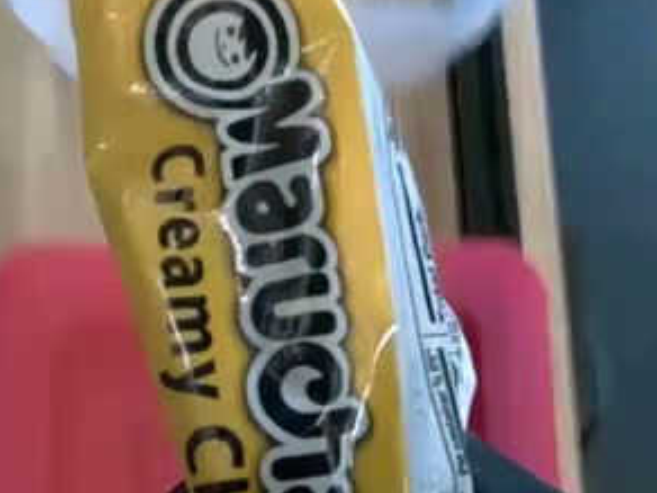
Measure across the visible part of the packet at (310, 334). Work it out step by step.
True span ≈ 3.0 cm
Opposite edges: (158, 378), (440, 298)
Span in the image = √((440 − 158)² + (378 − 298)²) = 293 px
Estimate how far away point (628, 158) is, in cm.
118.8
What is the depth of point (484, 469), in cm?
8.8
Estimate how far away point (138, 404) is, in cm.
28.6
